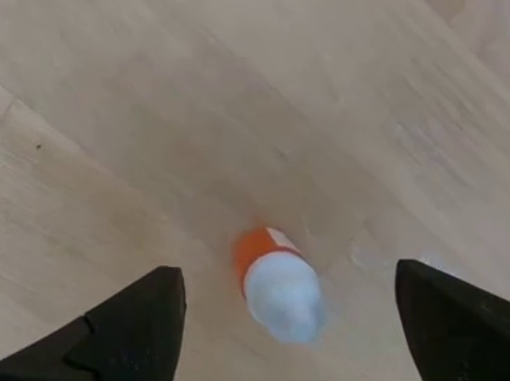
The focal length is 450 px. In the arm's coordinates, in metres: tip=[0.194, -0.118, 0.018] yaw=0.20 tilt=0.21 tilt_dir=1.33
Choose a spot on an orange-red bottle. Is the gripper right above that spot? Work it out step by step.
Orange-red bottle: at (272, 281)
Where the gripper would land: (290, 275)
Error right in the picture: about -0.005 m
Error up in the picture: about 0.001 m
Picture right, in the arm's axes = (cos(yaw), sin(yaw)) = (cos(0.20), sin(0.20)) = (0.980, 0.199)
Picture up, in the arm's axes = (-sin(yaw), cos(yaw)) = (-0.199, 0.980)
Move = error right * picture right + error up * picture up = -0.005 * (0.980, 0.199) + 0.001 * (-0.199, 0.980) = (-0.005, 0.000) m
New position = tip + move = (0.194, -0.118) + (-0.005, 0.000) = (0.189, -0.118) m
Distance to move = sqrt((-0.005)^2 + 0.000^2) = 0.005 m
Lined up (within 0.02 m)? 0.005 < 0.02, so yes
